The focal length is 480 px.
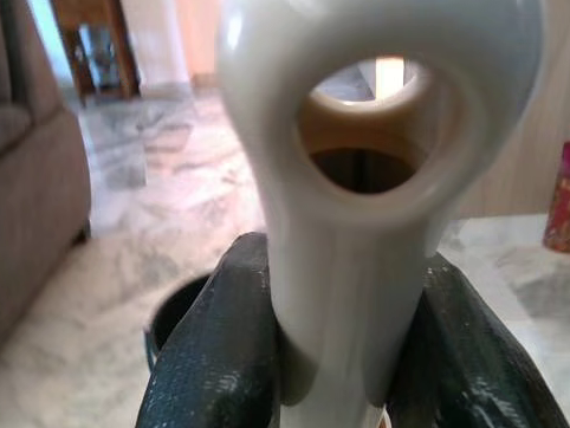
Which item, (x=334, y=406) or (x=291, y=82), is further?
(x=334, y=406)

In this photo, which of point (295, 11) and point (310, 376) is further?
point (310, 376)

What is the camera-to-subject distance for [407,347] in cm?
7.5

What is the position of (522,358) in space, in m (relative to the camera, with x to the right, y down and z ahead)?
(0.032, 0.020, 0.065)

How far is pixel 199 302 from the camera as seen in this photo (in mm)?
74

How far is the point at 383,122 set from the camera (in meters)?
0.064

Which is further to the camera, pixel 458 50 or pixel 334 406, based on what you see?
pixel 334 406

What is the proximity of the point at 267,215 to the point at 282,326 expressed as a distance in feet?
0.061

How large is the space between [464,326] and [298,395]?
28 mm

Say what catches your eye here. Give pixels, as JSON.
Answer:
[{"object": "broom handle", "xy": [366, 173]}]

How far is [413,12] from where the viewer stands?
50mm

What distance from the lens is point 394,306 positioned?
0.204 feet

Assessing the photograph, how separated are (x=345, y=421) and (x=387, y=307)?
0.030m

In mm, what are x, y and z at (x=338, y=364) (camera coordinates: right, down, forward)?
(8, 22, 69)

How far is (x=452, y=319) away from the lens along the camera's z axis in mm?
69

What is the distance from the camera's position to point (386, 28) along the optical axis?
0.051m

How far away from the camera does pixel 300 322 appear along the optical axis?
2.54 inches
